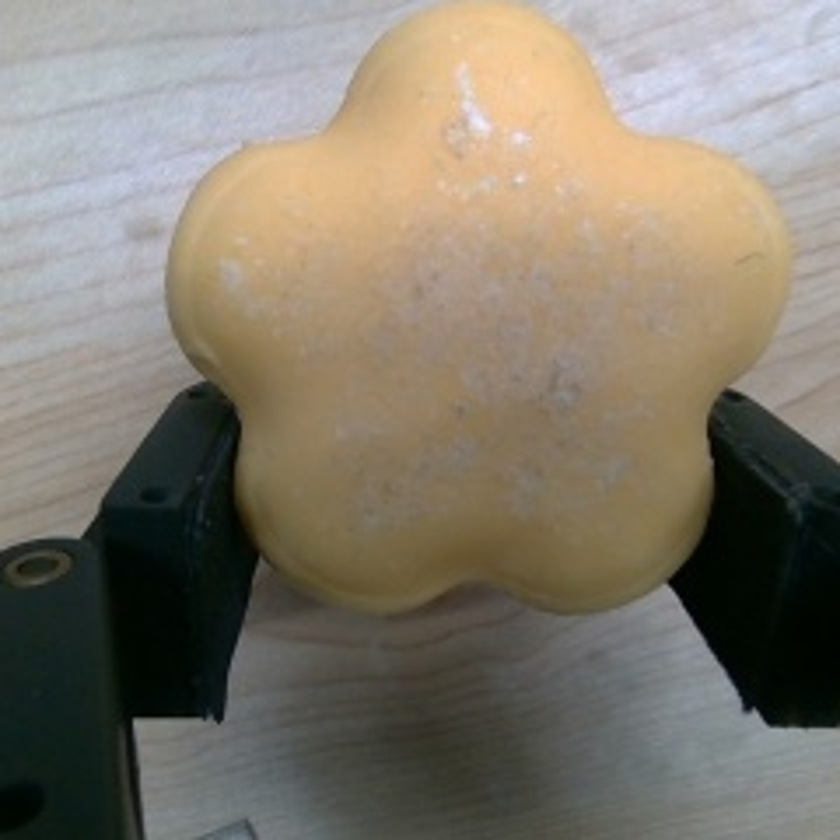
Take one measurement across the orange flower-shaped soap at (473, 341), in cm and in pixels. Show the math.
True size ~ 6.2 cm
Endpoints: (234, 157), (706, 520)
Size in pixels = sqrt((706 - 234)**2 + (520 - 157)**2) = 595 px
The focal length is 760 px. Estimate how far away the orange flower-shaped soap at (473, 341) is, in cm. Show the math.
Distance from the camera = focal length * true size / size in pixels = 760 * 6.2 / 595 = 7.9 cm
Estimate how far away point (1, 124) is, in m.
0.11
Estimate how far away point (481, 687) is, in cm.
12.0
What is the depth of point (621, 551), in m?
0.08
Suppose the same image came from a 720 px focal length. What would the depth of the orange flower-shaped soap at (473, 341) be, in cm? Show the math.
Distance from the camera = focal length * true size / size in pixels = 720 * 6.2 / 595 = 7.5 cm
